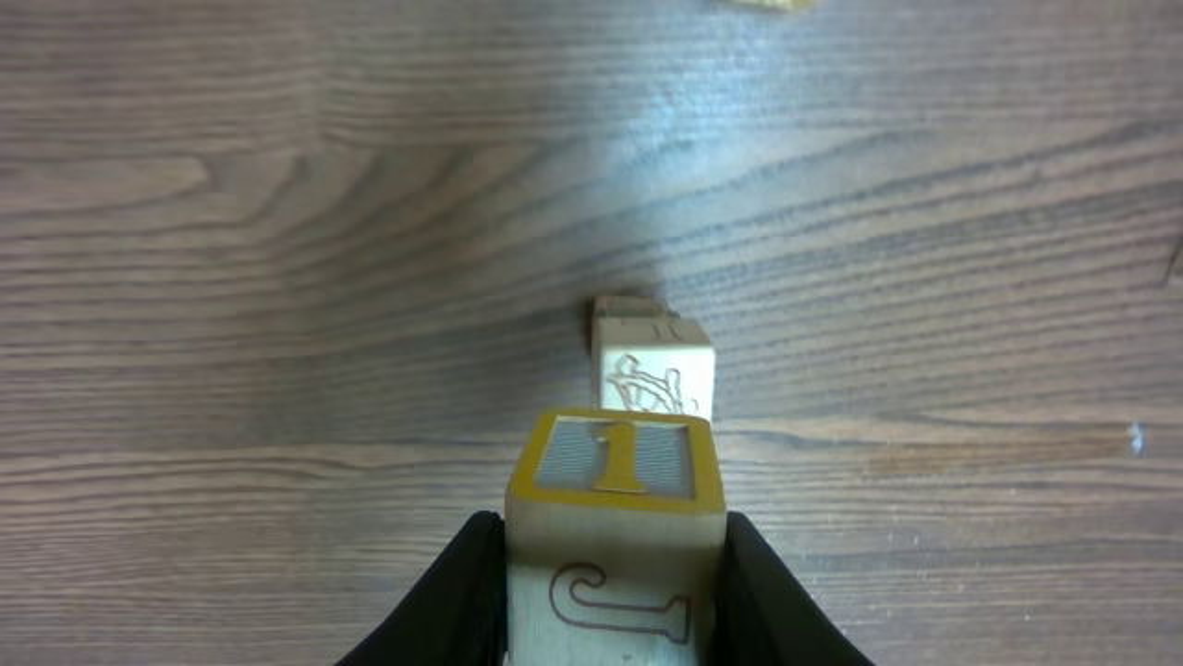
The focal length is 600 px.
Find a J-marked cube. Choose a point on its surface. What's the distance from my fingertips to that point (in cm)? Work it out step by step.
Where the fingertips would meet: at (588, 547), depth ≈ 9.5 cm
J-marked cube: at (614, 496), depth ≈ 8.2 cm
Forward = object depth - fingertip depth = 8.2 - 9.5 = -1.3 cm
Right of the fingertips ≈ 0.4 cm
Down from the fingertips ≈ -1.2 cm
Total distance = √(forward² + right² + down²) = √((-1.3)² + 0.4² + (-1.2)²) = 1.8 cm
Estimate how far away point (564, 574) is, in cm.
8.1
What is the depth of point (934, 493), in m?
0.280
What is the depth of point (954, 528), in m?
0.286
